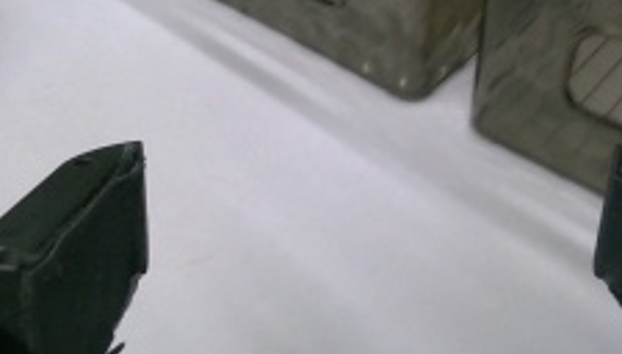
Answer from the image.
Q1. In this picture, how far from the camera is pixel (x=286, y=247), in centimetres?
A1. ~19.7 centimetres.

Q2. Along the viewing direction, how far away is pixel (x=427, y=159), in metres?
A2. ~0.215 metres.

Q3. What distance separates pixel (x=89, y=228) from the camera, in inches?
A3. ~2.9 inches.

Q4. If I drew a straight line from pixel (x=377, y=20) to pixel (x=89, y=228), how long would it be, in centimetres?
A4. ~16.6 centimetres.

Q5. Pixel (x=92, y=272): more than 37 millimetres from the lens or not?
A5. Yes.

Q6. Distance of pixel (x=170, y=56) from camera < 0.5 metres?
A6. Yes.

